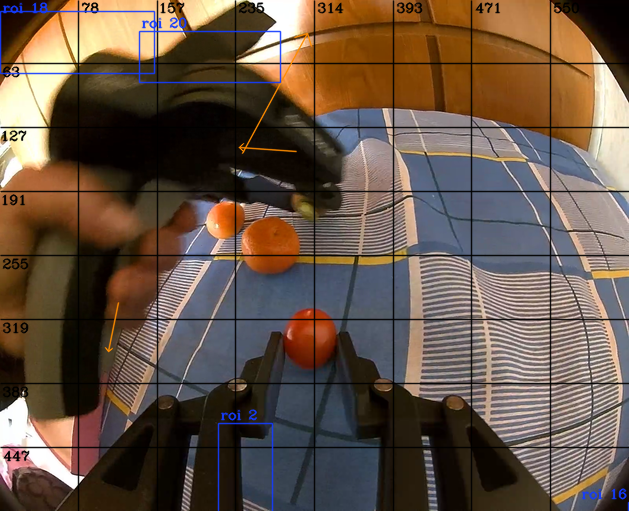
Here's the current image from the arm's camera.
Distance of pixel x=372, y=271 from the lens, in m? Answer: 0.150 m.
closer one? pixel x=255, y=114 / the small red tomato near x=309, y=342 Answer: Pixel x=255, y=114.
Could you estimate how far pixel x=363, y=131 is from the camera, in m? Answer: 0.241 m.
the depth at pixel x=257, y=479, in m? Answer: 0.087 m.
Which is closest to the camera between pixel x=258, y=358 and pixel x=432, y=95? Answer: Pixel x=258, y=358.
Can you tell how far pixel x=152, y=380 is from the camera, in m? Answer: 0.137 m.
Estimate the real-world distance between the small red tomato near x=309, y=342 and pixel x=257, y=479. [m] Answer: 0.079 m.
